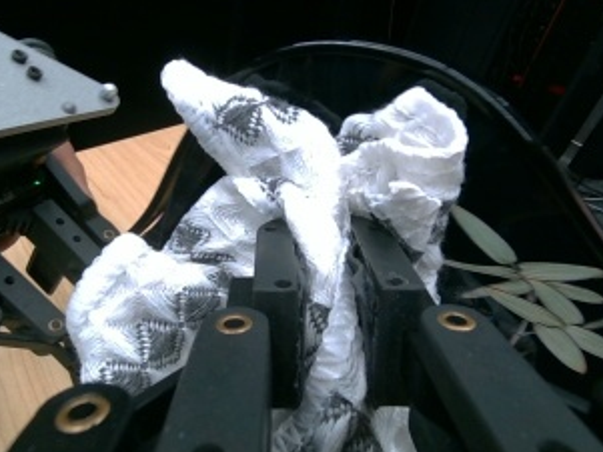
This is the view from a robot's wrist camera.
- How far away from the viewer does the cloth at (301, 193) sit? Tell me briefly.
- Roughly 9.3 cm from the viewpoint.
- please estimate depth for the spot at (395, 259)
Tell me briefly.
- The depth is 8.4 cm.
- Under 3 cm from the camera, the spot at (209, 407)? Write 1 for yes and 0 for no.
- 0
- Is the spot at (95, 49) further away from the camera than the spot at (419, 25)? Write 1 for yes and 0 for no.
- 0
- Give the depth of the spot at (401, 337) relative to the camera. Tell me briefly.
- Close to 7.8 cm.
